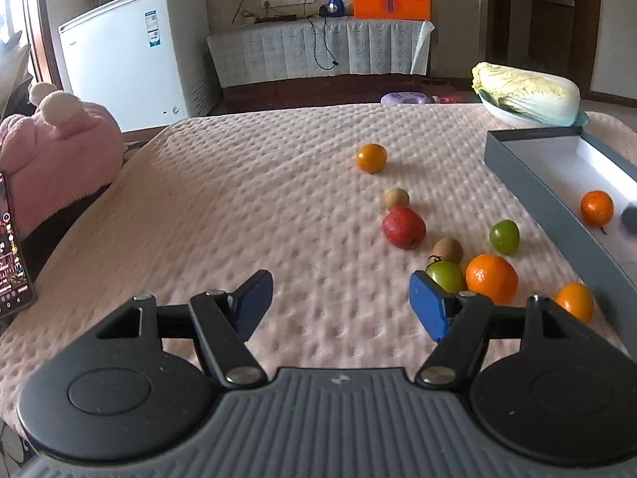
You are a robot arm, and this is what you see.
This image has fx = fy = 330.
Should I tell a person facing the camera to turn to their left from the red fruit seen at (402,227) to find the pink plush toy?
Options: no | yes
no
Nudging the pink plush toy so it sits further from the image's vertical centre line means moving it which way, left or right?
Options: right | left
left
If the camera rolled a full turn around its lens axis, which side of the image would the grey box seen at (596,257) be on, right or left?
Options: left | right
right
